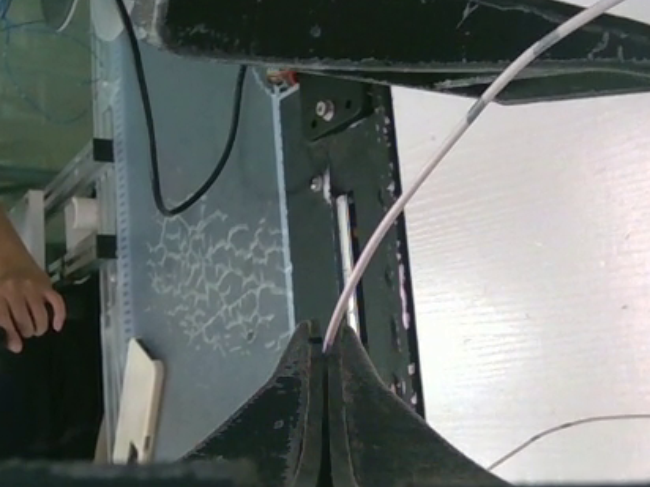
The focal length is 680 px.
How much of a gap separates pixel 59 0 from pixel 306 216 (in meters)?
0.495

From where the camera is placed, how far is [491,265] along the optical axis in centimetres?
36.1

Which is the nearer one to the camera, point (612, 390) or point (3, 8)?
point (612, 390)

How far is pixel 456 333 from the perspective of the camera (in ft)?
1.243

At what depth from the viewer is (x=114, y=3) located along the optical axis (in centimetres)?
86.9

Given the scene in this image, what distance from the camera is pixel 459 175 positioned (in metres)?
0.382

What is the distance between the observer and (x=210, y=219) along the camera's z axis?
62.6cm

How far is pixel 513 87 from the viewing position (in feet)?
0.545

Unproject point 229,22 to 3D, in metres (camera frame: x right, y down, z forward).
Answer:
(-0.016, -0.037, 0.115)

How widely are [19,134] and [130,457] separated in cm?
182.6

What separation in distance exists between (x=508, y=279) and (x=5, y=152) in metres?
2.302

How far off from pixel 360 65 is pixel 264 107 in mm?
438

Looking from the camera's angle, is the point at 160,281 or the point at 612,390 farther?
the point at 160,281

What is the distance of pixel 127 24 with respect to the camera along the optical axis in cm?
81.3

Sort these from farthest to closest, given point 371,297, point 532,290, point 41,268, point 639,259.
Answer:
point 41,268 > point 371,297 > point 532,290 > point 639,259

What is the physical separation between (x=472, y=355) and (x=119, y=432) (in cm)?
54.8

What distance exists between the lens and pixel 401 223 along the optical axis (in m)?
0.420

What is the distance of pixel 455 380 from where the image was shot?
0.379 m

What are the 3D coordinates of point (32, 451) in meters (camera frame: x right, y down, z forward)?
(-0.457, 0.326, 1.056)

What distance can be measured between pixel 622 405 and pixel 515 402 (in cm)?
6.0

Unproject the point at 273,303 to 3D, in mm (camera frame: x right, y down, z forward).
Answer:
(-40, 47, 531)

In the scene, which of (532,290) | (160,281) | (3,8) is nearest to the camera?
(532,290)

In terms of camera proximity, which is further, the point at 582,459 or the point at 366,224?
the point at 366,224
